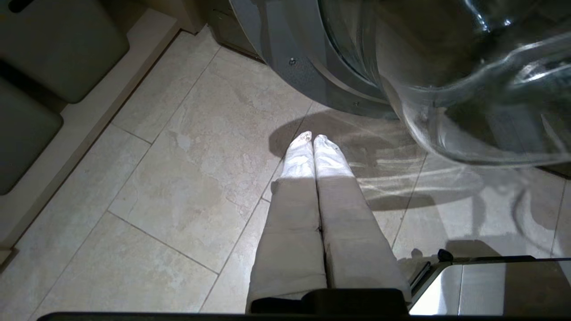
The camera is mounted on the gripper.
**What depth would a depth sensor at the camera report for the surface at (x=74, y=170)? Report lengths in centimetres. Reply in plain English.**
Looking through the camera, the surface at (x=74, y=170) is about 83.3cm away.

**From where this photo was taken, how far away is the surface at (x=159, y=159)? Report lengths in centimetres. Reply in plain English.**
From the lens, the surface at (x=159, y=159) is about 82.0cm away.

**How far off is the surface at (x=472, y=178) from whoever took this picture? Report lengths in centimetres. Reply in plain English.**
The surface at (x=472, y=178) is at a depth of 76.1cm.

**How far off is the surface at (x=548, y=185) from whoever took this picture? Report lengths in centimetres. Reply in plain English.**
The camera is separated from the surface at (x=548, y=185) by 74.2cm.

